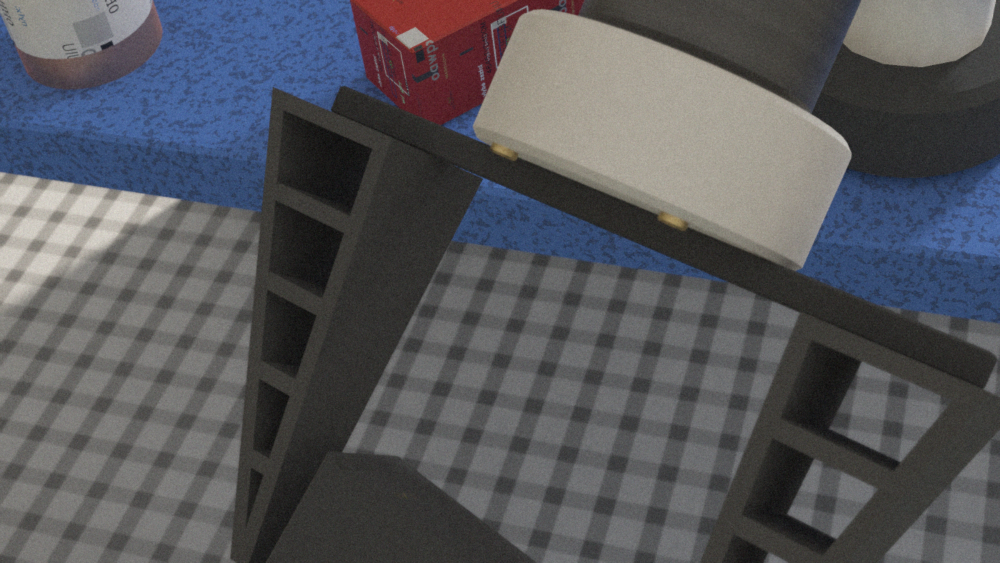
### I want the one farther from the camera, pixel 879,53 or pixel 733,243.
pixel 879,53

### How far away does pixel 452,81 sit from the point where this was shot?
48.9 cm

### Along the optical axis, what's the offset from pixel 556,86 to pixel 0,538?
116.7 cm

### For this image, determine the depth of pixel 553,213.
47.2 cm

### Could you estimate how far pixel 888,96 is from the camera?
43.4 cm

